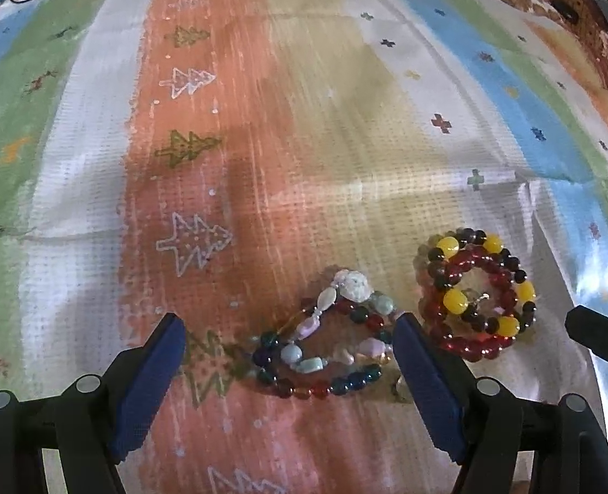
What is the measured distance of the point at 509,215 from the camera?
0.212 m

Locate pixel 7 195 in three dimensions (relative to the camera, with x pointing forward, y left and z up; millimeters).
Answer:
(157, 197, 32)

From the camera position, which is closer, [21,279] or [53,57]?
[21,279]

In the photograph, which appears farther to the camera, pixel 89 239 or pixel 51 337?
pixel 89 239

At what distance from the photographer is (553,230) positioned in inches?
8.47

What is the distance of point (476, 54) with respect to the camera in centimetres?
31.5

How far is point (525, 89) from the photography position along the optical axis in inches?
12.16

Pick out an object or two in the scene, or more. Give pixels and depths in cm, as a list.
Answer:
- striped cloth [282,90]: 23.0 cm

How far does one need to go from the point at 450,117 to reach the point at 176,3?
0.296 meters

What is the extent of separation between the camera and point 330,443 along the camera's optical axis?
0.472ft

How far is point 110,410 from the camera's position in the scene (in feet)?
0.211

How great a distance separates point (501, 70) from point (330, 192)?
30.9cm

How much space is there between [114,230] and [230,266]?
0.230 ft

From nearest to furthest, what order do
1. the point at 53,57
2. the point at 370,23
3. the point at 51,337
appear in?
1. the point at 51,337
2. the point at 53,57
3. the point at 370,23

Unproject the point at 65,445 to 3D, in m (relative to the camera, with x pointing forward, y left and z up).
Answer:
(0.048, 0.049, -0.043)

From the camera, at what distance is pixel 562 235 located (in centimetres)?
21.6

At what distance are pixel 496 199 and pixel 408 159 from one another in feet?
0.246

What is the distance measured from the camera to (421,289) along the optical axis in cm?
18.3
